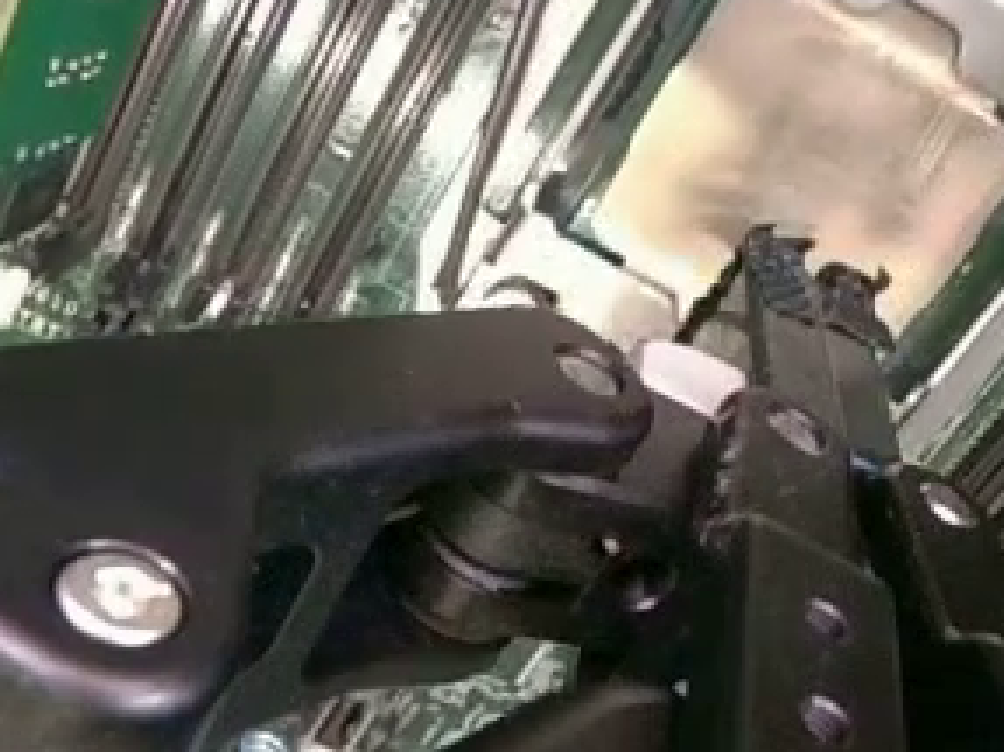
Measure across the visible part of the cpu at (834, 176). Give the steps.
Physical size: about 4.3 cm
Edges: (675, 70), (961, 261)
Apparent size = sqrt((961 - 675)^2 + (261 - 70)^2) = 344 px
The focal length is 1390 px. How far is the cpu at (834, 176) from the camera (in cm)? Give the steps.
Distance from the camera = focal length * physical size / apparent size = 1390 * 4.3 / 344 = 17.4 cm
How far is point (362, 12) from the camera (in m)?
0.16
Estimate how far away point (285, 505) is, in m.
0.09
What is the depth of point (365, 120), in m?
0.17
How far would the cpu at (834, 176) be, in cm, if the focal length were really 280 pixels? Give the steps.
Distance from the camera = focal length * physical size / apparent size = 280 * 4.3 / 344 = 3.5 cm
